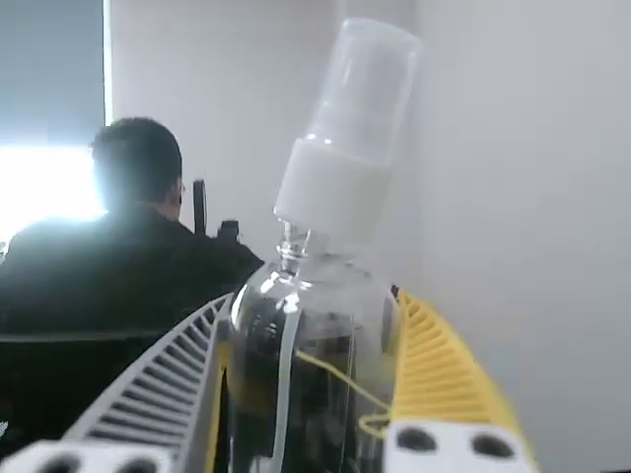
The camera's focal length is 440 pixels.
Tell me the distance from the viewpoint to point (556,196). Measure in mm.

893mm

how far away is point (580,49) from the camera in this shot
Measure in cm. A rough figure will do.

84cm

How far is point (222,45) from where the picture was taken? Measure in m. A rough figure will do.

1.49m

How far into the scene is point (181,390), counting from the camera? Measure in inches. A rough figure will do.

4in

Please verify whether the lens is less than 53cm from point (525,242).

No

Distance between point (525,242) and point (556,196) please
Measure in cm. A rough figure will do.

13cm

